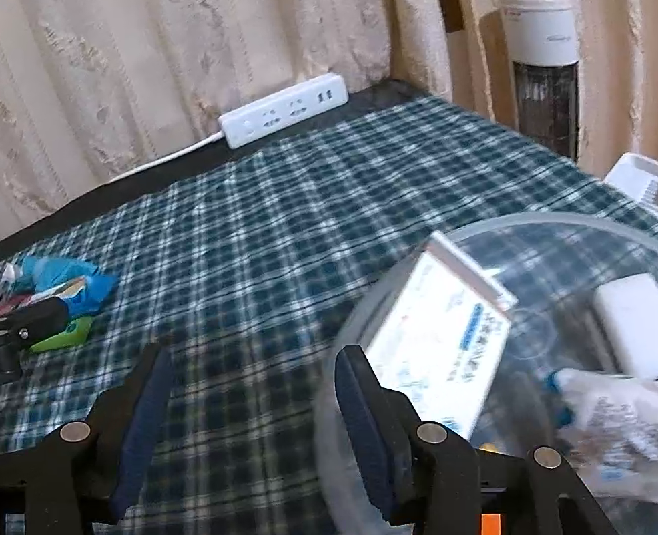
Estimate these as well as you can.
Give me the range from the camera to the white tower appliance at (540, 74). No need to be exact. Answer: Roughly 500 millimeters from the viewpoint.
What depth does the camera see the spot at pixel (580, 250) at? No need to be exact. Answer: That's 238 millimeters.
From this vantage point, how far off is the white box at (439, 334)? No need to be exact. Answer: I'd say 182 millimeters.
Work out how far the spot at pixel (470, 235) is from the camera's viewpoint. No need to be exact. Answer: The spot at pixel (470, 235) sits about 237 millimeters away.
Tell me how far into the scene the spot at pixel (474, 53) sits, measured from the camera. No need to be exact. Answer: That's 532 millimeters.
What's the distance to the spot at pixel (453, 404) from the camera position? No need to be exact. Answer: About 168 millimeters.
